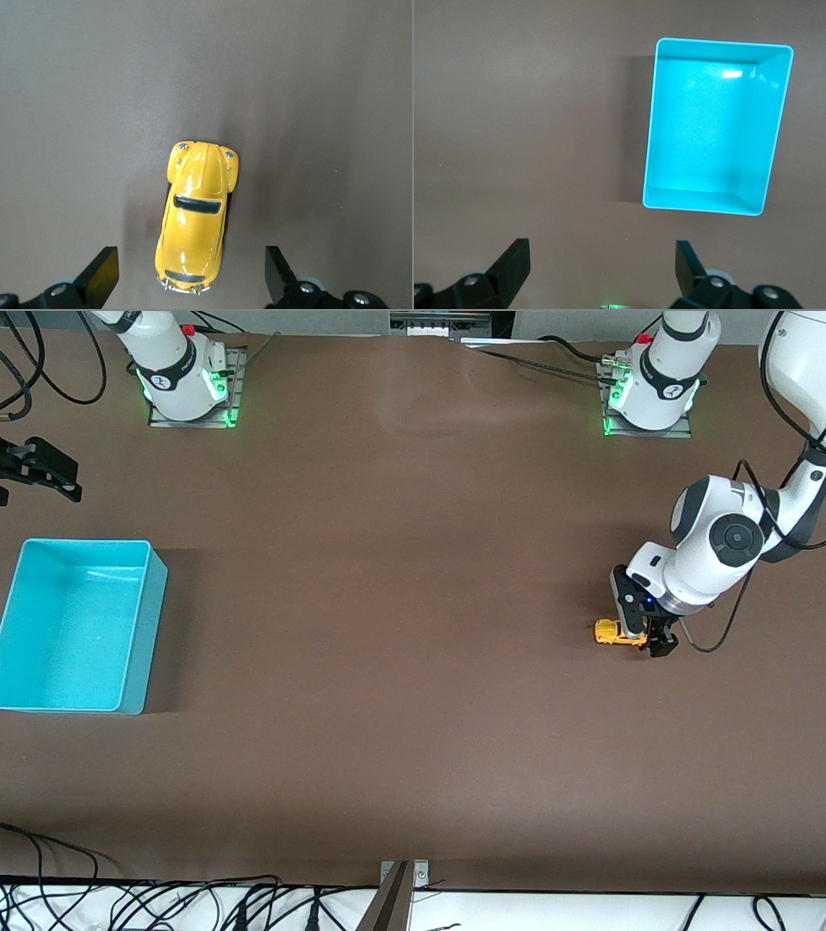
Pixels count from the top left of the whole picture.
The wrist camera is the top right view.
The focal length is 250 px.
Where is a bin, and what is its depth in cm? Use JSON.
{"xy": [716, 125], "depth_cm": 56.2}
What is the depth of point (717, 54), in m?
0.502
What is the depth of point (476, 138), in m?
0.592
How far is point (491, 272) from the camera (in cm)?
11.4
